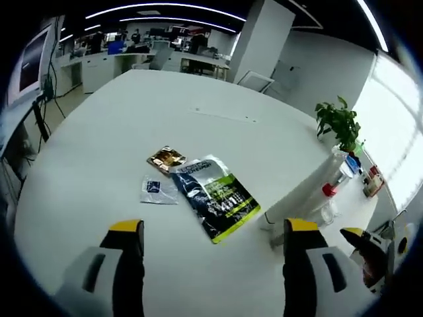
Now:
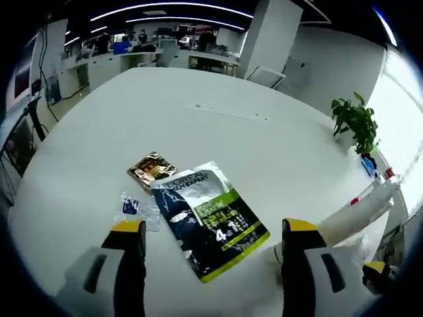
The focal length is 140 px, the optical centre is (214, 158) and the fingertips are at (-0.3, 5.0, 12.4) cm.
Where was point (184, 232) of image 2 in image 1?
[198, 204]
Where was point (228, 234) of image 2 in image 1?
[229, 205]
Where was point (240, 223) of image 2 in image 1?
[237, 198]
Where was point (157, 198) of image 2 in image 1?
[175, 179]
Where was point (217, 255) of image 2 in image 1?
[223, 221]
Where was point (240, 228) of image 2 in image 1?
[238, 201]
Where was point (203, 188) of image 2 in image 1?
[209, 172]
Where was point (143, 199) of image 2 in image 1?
[164, 181]
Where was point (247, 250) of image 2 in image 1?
[245, 218]
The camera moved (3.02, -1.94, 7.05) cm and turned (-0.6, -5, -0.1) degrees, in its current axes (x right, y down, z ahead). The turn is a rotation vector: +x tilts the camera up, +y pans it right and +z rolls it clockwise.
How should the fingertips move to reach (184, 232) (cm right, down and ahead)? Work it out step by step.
Same point in image 1: (198, 204)
Lens distortion: too large to triangulate
Depth by eye ≈ 15.6 cm
Right of the camera ≈ -3.7 cm
Down from the camera ≈ 9.4 cm
From the fingertips = (right, down, depth) - fingertips = (-3.7, 9.4, 15.6) - (-0.3, 5.0, 12.4) = (-3.4, 4.4, 3.2) cm
Between the fingers? no
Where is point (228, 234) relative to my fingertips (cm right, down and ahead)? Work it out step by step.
Same point in image 1: (229, 205)
Lens distortion: too large to triangulate
Depth by eye ≈ 16.5 cm
Right of the camera ≈ 1.9 cm
Down from the camera ≈ 10.0 cm
From the fingertips = (right, down, depth) - fingertips = (1.9, 10.0, 16.5) - (-0.3, 5.0, 12.4) = (2.2, 5.0, 4.1) cm
Between the fingers? no
